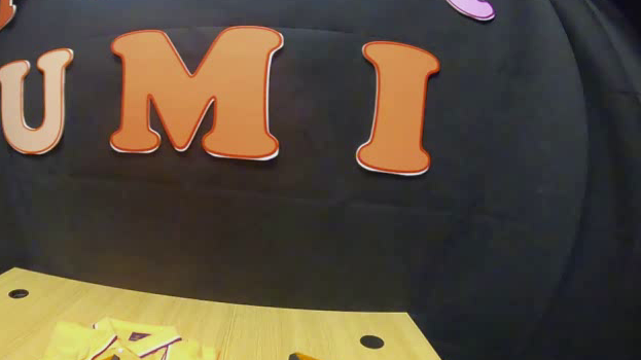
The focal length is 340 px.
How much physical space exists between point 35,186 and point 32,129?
16.8 cm

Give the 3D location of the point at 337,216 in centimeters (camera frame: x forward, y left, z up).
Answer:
(66.9, -3.7, -8.1)

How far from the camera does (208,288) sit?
26.78 inches

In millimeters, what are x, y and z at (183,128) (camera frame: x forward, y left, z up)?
(598, 257, 120)

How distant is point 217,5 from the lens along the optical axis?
1.829ft

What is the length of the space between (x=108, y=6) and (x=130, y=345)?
2.577 ft

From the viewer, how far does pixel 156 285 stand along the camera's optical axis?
2.182 feet

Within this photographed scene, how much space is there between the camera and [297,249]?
67.9 cm

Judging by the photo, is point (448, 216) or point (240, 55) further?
point (448, 216)

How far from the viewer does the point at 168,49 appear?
0.56m

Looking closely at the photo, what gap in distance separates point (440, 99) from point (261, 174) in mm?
409

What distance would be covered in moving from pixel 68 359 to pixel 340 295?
0.57m

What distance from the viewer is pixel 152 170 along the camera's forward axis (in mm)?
612

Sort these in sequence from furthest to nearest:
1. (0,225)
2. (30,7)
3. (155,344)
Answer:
(0,225) > (30,7) > (155,344)

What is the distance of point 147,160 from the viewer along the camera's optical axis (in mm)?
607

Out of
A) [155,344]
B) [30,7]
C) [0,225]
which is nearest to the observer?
[155,344]

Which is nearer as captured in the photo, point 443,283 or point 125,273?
point 125,273

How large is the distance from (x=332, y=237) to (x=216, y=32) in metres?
0.52

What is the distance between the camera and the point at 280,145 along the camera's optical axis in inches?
24.64

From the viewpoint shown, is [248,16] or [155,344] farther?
[248,16]

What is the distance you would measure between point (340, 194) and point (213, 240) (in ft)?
0.93

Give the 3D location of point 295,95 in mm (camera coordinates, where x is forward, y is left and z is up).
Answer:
(607, 37, 179)

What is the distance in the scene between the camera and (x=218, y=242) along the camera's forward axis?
65.9 cm
